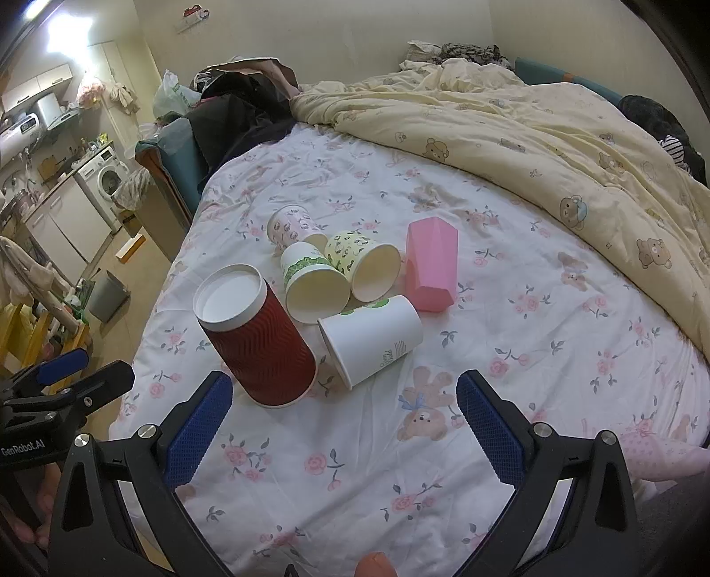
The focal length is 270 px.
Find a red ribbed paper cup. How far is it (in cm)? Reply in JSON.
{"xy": [240, 315], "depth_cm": 17.5}
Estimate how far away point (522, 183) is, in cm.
34.2
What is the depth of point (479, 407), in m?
0.085
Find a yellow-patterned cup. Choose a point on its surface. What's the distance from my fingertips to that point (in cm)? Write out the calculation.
Where the fingertips would meet: at (346, 370), depth ≈ 12.9 cm
Yellow-patterned cup: at (368, 263), depth ≈ 28.4 cm
Ahead = object depth - fingertip depth = 28.4 - 12.9 = 15.5 cm
Right of the fingertips ≈ 2.5 cm
Down from the fingertips ≈ -7.0 cm
Distance = √(ahead² + right² + down²) = √(15.5² + 2.5² + (-7.0)²) = 17.2 cm
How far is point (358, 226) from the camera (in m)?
0.408
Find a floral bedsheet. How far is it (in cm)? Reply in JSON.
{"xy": [329, 480], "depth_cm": 19.6}
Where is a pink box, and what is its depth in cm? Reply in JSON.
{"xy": [432, 239], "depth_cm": 28.9}
